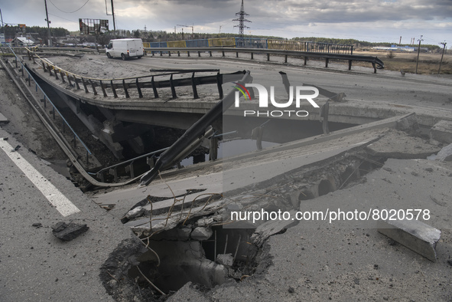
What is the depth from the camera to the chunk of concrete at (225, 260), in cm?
406.2
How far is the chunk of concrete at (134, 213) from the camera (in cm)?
543.2
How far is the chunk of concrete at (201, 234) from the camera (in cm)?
451.6
